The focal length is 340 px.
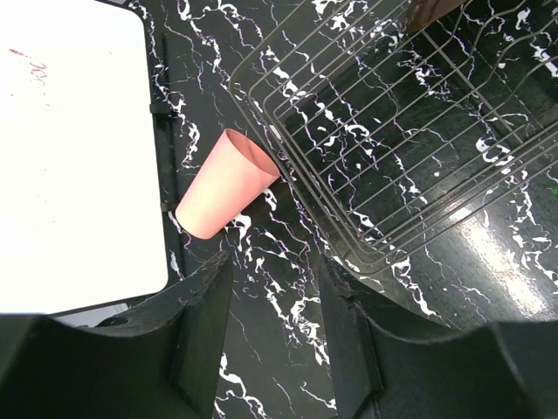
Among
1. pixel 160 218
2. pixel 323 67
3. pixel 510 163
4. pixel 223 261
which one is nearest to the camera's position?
pixel 223 261

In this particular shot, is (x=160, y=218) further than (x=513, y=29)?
Yes

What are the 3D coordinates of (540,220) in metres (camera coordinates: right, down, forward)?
(0.282, 0.012, 0.361)

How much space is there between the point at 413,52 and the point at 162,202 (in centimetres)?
38.5

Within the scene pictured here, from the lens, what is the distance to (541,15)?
36.7cm

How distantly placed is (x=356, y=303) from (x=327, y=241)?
349 millimetres

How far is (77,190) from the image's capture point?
42.6 cm

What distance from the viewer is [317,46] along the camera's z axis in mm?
446

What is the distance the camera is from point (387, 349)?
0.202 ft

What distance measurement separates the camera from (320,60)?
44.5 centimetres

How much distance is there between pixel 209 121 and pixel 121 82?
131mm

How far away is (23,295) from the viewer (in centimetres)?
37.8

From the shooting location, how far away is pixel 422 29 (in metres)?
0.40

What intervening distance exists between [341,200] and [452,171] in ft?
0.44

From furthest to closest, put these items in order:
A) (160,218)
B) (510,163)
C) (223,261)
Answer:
(160,218), (510,163), (223,261)

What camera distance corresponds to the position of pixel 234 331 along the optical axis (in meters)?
0.47

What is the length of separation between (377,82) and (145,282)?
1.312 feet

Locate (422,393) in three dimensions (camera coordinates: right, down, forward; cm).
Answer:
(2.3, 3.0, 5.4)

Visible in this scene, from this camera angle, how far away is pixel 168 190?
513 mm

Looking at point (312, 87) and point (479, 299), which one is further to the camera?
point (312, 87)

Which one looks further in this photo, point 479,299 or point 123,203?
point 123,203

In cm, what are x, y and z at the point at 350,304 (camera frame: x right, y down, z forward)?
(1.9, 2.6, 9.1)

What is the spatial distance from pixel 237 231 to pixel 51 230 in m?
0.23
